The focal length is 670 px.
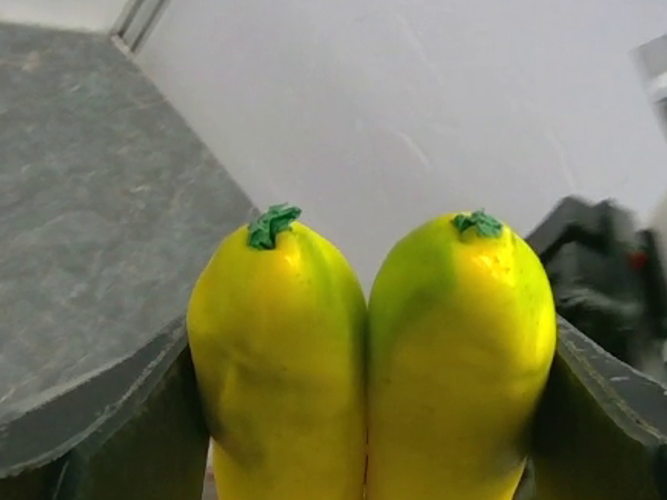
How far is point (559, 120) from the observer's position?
594 mm

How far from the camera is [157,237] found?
603mm

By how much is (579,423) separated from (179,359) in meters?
0.065

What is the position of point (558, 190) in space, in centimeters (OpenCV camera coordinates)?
(21.0, -5.6, 60.5)

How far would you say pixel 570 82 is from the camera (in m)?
0.584

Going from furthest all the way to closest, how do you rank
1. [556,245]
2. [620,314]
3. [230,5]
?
[230,5], [556,245], [620,314]

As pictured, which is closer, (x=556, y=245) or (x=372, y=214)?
(x=556, y=245)

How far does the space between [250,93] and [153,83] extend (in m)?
0.111

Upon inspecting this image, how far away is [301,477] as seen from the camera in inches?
4.59

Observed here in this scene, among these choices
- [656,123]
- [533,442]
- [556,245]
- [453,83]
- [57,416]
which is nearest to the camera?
[57,416]

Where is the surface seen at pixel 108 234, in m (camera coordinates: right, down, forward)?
(-0.186, -0.013, 0.570)

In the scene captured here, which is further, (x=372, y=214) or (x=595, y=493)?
(x=372, y=214)

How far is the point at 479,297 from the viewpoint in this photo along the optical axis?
96 millimetres

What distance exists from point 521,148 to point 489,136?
0.111 feet

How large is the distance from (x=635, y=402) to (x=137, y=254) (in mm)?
526

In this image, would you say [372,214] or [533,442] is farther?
[372,214]

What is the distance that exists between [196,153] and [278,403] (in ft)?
2.134

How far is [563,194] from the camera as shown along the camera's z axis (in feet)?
1.981

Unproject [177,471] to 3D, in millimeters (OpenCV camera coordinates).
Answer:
(-25, 36, 111)

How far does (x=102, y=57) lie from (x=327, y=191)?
28.5 centimetres

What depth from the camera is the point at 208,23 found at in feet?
2.537

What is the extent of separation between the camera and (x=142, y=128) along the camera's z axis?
27.51 inches

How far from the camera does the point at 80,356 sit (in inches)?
18.72
